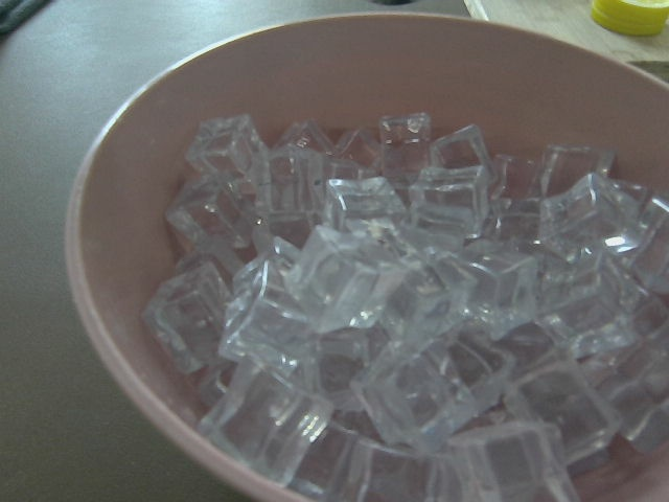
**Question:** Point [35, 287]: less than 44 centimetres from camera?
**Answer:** Yes

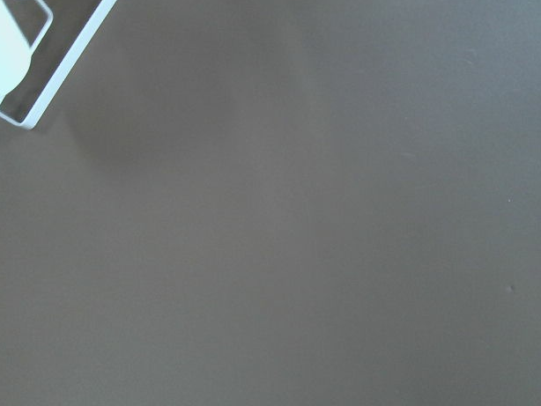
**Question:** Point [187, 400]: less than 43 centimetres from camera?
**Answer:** Yes

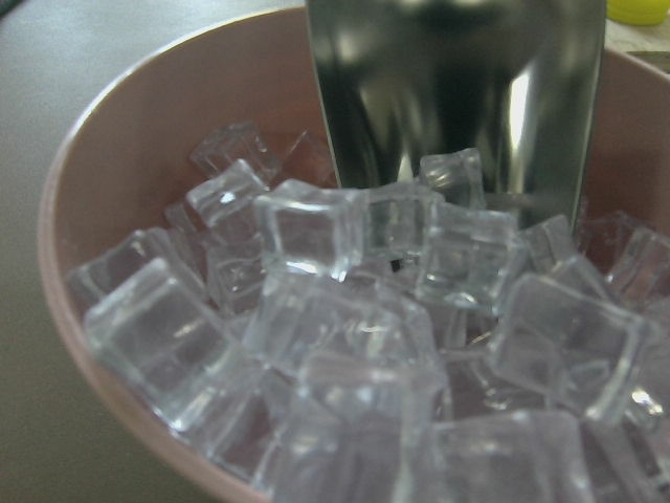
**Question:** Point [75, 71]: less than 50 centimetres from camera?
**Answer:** Yes

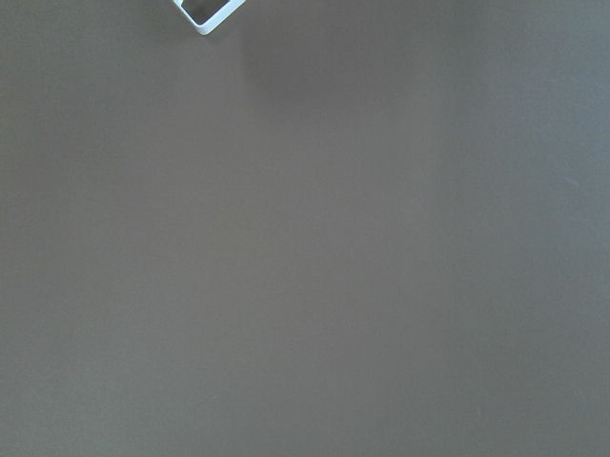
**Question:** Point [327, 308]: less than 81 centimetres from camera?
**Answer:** Yes

